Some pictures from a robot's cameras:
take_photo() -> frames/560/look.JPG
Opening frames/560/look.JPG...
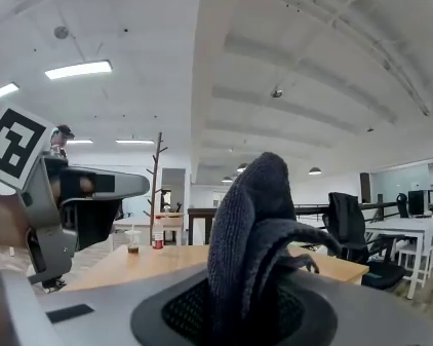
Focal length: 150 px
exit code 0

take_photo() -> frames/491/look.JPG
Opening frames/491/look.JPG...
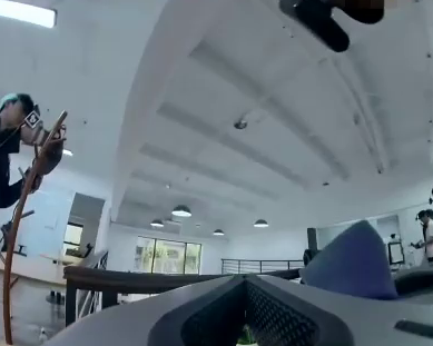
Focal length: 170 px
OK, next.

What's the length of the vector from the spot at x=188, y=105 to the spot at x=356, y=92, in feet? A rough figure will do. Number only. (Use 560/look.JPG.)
14

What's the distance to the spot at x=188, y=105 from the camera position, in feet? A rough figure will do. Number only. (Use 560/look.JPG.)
13

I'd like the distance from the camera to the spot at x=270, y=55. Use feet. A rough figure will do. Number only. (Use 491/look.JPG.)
7

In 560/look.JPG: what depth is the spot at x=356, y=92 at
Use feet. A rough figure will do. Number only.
9

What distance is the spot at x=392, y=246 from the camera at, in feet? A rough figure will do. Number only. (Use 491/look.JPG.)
7

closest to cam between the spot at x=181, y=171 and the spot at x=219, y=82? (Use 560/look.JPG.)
spot at x=219, y=82

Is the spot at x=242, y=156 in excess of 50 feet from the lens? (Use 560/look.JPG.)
no

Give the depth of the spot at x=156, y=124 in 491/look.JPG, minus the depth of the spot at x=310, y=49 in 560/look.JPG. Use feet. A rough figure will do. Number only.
5

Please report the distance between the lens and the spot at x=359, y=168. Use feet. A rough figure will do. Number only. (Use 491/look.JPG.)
13

